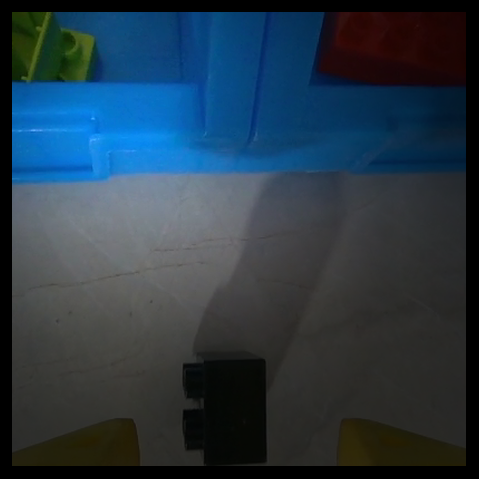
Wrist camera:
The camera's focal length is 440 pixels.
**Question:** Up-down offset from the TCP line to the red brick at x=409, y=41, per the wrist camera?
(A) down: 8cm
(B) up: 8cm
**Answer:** B

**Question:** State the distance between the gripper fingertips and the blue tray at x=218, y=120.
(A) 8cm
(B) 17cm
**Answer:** A

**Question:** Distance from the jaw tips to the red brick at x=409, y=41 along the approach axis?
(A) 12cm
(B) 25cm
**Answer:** A

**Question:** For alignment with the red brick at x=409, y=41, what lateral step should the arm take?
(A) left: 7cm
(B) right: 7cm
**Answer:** B

